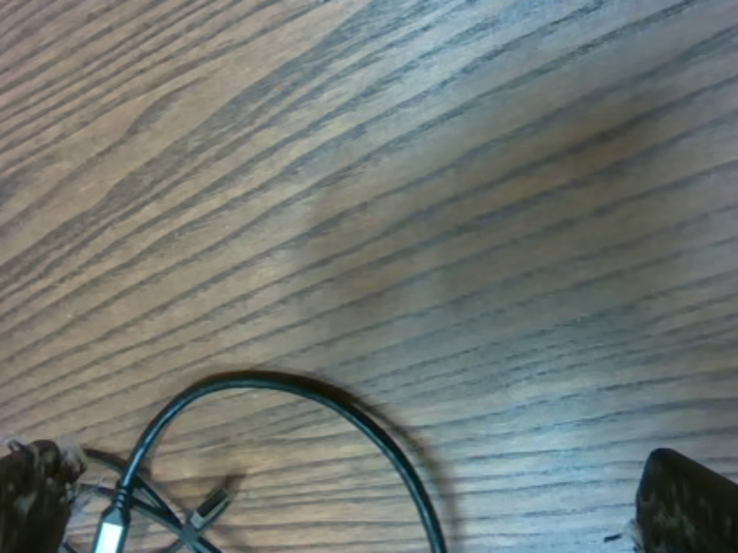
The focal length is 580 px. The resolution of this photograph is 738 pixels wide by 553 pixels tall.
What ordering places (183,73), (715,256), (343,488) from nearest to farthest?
(715,256) < (183,73) < (343,488)

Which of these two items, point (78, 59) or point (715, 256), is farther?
point (78, 59)

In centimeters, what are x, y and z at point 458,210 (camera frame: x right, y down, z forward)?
(2.5, -1.9, 16.2)

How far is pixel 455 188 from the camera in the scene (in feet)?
0.527

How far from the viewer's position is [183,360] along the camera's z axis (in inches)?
8.08

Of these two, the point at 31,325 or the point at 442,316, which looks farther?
the point at 31,325

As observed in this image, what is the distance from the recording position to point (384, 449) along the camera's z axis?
18.8 cm

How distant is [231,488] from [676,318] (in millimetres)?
163

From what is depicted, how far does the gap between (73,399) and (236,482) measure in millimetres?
74

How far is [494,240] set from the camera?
162 millimetres

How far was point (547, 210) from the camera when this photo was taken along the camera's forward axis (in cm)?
15.6

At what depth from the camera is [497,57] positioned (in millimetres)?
147

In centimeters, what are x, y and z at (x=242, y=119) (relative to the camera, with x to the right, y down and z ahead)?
(-3.8, -4.7, 17.2)

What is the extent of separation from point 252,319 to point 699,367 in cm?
13.4

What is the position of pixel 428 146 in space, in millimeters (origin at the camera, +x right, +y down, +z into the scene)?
(16, -36, 159)

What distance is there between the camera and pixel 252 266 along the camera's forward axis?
7.31 inches

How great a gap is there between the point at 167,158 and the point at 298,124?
0.154ft

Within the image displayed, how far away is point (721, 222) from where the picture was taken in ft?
0.475

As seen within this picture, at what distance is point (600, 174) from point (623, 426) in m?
0.074

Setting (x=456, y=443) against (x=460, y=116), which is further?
(x=456, y=443)

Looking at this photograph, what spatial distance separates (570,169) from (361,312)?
0.243ft

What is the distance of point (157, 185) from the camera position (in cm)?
18.7

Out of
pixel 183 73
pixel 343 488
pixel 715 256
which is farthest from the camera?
pixel 343 488
